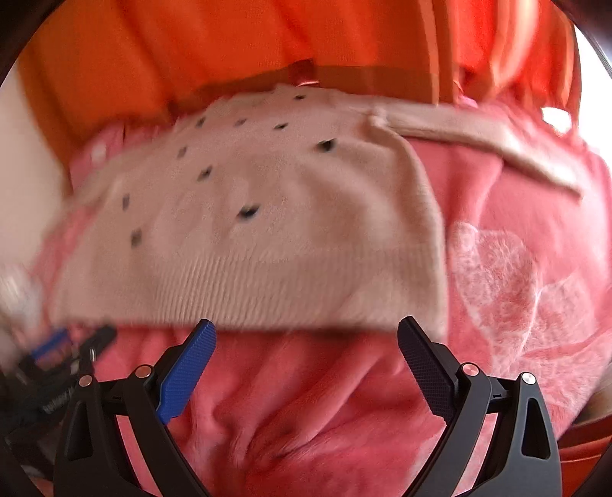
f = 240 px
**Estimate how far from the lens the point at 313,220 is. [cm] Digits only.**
17.9

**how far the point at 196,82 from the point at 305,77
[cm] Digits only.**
26.2

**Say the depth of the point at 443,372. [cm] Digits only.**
6.4

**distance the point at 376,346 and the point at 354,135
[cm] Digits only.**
22.8

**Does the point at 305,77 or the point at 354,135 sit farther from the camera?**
point at 305,77

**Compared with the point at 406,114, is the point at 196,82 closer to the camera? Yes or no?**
no

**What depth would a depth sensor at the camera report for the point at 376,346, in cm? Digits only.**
12.6

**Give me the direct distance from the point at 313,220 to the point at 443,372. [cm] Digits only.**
13.9

